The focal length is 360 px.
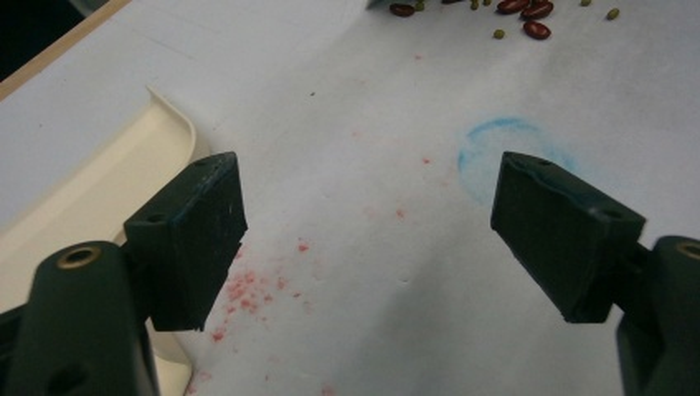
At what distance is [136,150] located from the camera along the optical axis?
8.89 inches

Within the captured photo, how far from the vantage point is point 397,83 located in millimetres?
196

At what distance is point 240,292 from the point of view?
0.158 m

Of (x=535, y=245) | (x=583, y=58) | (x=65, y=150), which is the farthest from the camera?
(x=65, y=150)

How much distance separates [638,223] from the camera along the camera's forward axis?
70 mm

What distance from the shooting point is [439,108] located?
18.0cm

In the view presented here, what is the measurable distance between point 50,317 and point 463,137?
15.7 centimetres

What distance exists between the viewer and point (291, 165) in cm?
18.7

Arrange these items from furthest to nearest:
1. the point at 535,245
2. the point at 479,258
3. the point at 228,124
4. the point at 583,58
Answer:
the point at 228,124 > the point at 583,58 > the point at 479,258 > the point at 535,245

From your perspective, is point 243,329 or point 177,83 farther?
point 177,83

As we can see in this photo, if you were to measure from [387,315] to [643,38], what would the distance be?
17.6cm

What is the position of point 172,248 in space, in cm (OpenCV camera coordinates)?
(-3.6, 1.0, 7.2)

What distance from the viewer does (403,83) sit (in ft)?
0.640

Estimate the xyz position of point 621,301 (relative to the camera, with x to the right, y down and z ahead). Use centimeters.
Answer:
(5.5, 2.1, 7.3)

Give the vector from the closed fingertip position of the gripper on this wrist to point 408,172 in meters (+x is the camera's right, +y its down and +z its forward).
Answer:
(0.022, -0.007, 0.058)

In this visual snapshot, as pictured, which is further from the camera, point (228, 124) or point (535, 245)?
point (228, 124)

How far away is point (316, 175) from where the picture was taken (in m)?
0.180

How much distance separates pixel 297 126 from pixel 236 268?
0.084 metres

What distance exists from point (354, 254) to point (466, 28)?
0.480 ft

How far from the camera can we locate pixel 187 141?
0.213 meters

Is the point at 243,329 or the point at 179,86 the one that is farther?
the point at 179,86

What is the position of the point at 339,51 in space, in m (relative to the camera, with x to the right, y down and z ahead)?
(-0.007, -0.092, 0.223)

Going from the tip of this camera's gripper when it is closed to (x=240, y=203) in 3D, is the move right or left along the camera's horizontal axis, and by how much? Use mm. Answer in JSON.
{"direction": "left", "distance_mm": 37}

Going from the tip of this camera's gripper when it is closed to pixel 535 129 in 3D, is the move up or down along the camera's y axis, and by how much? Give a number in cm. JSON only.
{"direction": "up", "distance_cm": 2.6}

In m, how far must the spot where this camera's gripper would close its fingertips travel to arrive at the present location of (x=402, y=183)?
0.059

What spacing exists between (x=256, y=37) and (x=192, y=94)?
0.063 m
